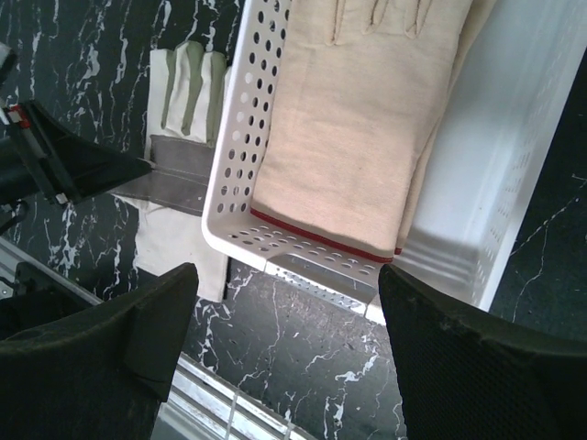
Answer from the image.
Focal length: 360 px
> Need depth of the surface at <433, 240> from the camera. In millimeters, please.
approximately 286mm
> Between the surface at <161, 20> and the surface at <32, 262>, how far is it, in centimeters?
approximately 40.3cm
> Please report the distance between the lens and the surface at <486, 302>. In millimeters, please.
approximately 202mm
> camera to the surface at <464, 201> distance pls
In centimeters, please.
approximately 27.4cm
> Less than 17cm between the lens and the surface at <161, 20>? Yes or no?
no
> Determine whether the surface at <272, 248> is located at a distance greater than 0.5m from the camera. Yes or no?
no
